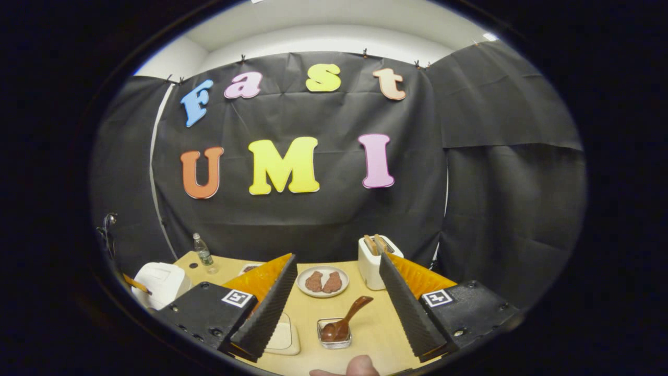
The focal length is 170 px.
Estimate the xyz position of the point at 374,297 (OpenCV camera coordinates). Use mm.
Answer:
(134, 420, 457)

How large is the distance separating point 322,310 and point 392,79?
4.650 ft

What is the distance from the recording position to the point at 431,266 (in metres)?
0.884

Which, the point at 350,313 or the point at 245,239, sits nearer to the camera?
the point at 350,313

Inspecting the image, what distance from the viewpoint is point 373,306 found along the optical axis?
0.412m

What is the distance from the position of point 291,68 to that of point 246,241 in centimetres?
120.3

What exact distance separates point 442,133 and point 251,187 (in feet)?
3.884

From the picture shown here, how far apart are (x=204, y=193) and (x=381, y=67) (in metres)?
1.427

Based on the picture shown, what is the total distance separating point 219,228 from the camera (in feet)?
2.417

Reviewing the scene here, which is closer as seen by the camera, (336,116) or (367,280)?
(367,280)

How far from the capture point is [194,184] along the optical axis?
67.0 centimetres

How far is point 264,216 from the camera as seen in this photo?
2.588ft

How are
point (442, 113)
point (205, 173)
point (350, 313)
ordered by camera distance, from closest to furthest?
point (350, 313) < point (205, 173) < point (442, 113)

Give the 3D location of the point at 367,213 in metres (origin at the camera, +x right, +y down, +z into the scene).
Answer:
(0.161, 0.131, 0.842)

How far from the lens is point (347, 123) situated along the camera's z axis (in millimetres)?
822

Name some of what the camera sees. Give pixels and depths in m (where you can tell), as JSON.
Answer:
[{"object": "holder", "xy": [334, 337]}, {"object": "rice container", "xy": [284, 337]}, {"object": "cooker", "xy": [159, 282]}, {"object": "tabletop", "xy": [370, 329]}, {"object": "plate", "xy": [322, 282], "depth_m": 0.564}, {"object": "toaster", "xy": [374, 260], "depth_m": 0.474}]

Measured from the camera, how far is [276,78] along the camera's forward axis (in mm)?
744

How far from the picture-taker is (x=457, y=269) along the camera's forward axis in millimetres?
670
